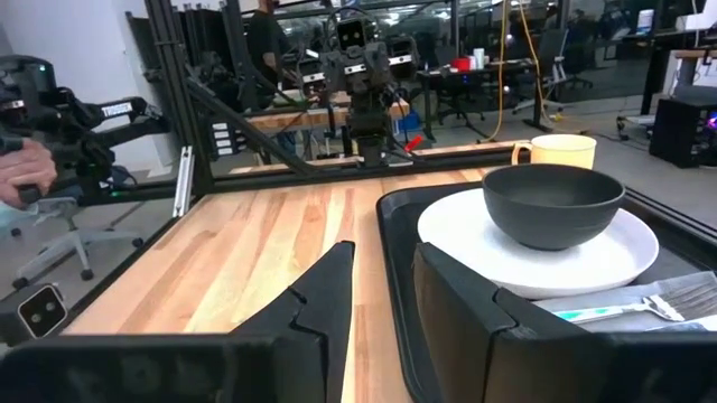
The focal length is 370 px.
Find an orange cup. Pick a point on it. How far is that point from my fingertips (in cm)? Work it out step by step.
Where the fingertips would meet: pixel (392, 263), depth ~ 10.9 cm
Orange cup: pixel (564, 151), depth ~ 53.0 cm
Forward = object depth - fingertip depth = 53.0 - 10.9 = 42.1 cm
Right of the fingertips ~ 29.3 cm
Down from the fingertips ~ -9.2 cm
Total distance = sqrt(forward**2 + right**2 + down**2) = sqrt(42.1**2 + 29.3**2 + (-9.2)**2) = 52.1 cm
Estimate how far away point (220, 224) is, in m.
0.623
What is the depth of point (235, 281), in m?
0.450
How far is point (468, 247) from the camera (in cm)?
45.6
